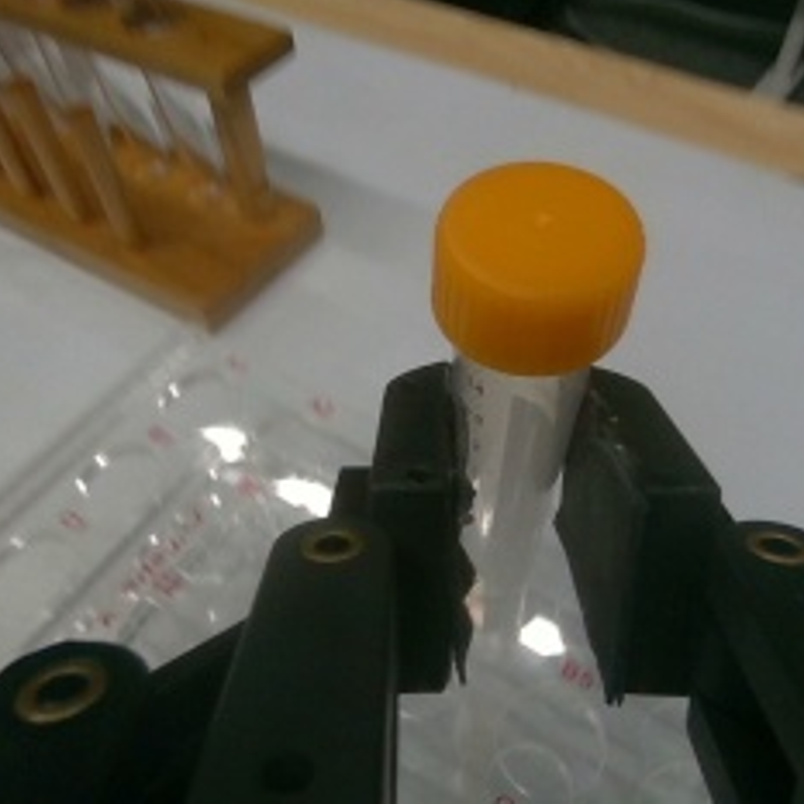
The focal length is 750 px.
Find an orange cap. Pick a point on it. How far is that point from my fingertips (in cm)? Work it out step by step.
Where the fingertips would meet: pixel (496, 432), depth ≈ 11.2 cm
Orange cap: pixel (536, 243), depth ≈ 5.9 cm
Ahead = object depth - fingertip depth = 5.9 - 11.2 = -5.3 cm
Right of the fingertips ≈ -0.1 cm
Down from the fingertips ≈ -1.8 cm
Distance = √(ahead² + right² + down²) = √((-5.3)² + (-0.1)² + (-1.8)²) = 5.6 cm
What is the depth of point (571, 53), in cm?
44.7
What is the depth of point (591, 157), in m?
0.345
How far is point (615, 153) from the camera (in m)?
0.346
